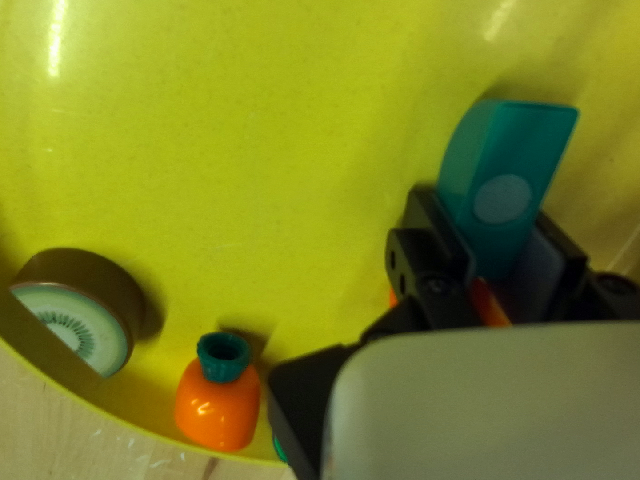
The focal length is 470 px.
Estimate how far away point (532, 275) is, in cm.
12.9
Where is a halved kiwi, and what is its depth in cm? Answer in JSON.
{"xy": [77, 315], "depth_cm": 16.4}
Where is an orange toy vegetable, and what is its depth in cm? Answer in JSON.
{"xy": [217, 404], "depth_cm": 17.4}
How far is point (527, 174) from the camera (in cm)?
12.7
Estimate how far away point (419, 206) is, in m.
0.14
